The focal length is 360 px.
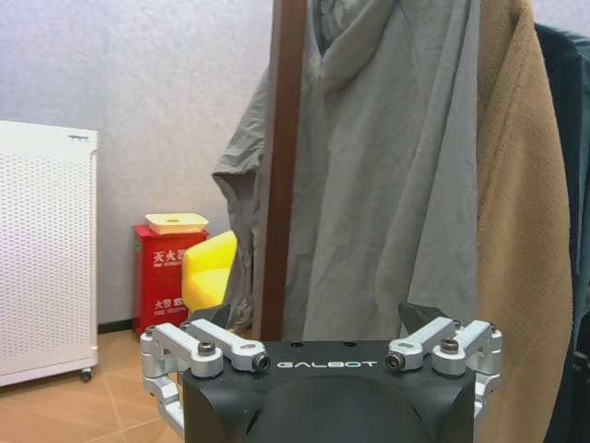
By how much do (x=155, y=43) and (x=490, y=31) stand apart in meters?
1.978

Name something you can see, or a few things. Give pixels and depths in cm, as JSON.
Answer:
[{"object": "red box", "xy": [167, 278], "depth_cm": 184.4}]

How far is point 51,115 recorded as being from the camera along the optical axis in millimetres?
1661

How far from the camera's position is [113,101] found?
5.896 feet

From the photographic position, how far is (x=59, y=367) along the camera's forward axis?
1440mm

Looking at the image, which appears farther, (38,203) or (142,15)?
(142,15)

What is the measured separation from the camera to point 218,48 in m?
2.045

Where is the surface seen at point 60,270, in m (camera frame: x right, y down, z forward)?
(-0.909, 0.170, 1.381)

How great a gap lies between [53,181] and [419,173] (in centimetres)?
143.1

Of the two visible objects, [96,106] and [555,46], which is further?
[96,106]

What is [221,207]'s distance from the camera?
7.260ft

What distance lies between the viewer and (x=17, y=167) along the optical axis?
1240 millimetres

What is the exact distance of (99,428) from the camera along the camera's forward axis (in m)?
1.243

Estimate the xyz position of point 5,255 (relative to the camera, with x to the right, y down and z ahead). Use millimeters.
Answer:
(-1031, 102, 1272)

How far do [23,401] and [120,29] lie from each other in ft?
5.487

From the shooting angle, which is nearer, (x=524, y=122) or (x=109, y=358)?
(x=524, y=122)

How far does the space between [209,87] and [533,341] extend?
2.083 metres

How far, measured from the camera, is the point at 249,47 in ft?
7.024
